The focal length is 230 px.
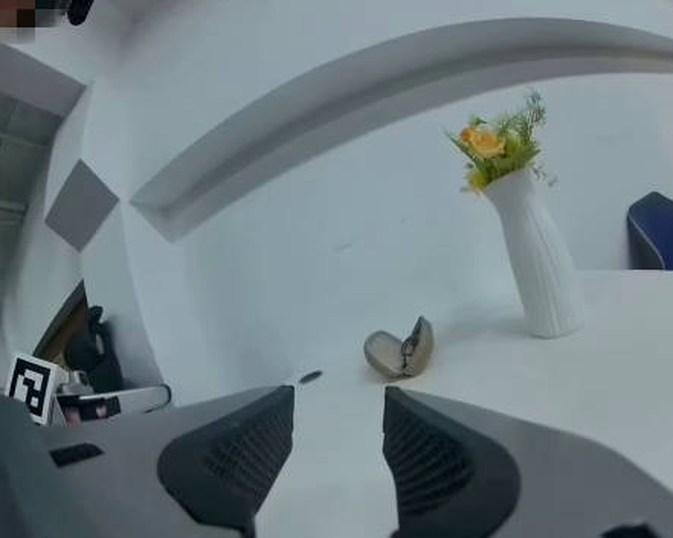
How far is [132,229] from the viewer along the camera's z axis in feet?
2.041

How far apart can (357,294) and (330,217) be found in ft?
0.772

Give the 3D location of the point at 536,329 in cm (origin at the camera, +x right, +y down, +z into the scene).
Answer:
(29.8, 8.9, 27.1)

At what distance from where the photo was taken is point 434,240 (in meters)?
0.594

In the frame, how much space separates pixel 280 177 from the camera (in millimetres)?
689

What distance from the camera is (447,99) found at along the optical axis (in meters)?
0.591

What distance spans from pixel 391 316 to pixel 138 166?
972 mm

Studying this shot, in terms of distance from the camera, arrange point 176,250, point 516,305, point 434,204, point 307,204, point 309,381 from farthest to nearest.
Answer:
point 176,250 → point 307,204 → point 434,204 → point 309,381 → point 516,305

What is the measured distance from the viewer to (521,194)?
260mm

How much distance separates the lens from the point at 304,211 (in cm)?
66.9

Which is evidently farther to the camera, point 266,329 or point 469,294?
point 266,329

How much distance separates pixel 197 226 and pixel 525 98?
1226mm

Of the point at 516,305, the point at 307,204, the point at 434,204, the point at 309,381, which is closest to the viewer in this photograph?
the point at 516,305

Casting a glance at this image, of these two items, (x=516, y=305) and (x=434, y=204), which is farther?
(x=434, y=204)

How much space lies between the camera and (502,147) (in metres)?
0.236

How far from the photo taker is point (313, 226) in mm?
662

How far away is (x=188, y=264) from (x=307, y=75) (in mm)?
721

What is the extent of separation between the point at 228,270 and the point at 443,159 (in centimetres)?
74.6

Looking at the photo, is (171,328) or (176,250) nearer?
(171,328)

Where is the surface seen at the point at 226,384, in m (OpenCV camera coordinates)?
(-0.388, 0.405, 0.712)

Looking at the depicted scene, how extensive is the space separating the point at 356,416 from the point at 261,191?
67.1 centimetres

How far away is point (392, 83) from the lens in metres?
0.625

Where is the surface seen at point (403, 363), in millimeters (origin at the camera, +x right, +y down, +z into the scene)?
(113, 159, 360)
